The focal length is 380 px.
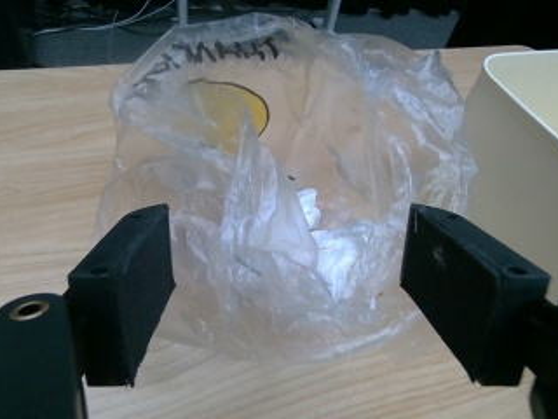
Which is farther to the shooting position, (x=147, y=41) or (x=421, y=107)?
(x=147, y=41)

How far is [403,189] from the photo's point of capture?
185 millimetres

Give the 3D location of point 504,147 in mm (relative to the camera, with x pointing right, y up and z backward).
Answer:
(121, 33, -212)

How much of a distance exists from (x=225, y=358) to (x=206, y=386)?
20mm

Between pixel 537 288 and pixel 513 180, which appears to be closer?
pixel 537 288

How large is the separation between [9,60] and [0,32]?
99 mm

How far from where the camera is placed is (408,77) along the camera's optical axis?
8.11 inches

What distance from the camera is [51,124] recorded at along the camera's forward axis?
34.0 centimetres

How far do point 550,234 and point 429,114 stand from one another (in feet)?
0.279

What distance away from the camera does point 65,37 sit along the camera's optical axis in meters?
1.569

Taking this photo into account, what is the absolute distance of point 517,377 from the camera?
0.073 m

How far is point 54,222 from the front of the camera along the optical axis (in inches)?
10.79

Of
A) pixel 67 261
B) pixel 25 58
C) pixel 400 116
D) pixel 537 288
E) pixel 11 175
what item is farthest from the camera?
pixel 25 58

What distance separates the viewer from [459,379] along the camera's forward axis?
256 millimetres

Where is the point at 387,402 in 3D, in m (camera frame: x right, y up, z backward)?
(0.067, -0.120, -0.239)

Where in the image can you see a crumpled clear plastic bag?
[283,191]

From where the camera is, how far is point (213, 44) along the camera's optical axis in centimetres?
22.0
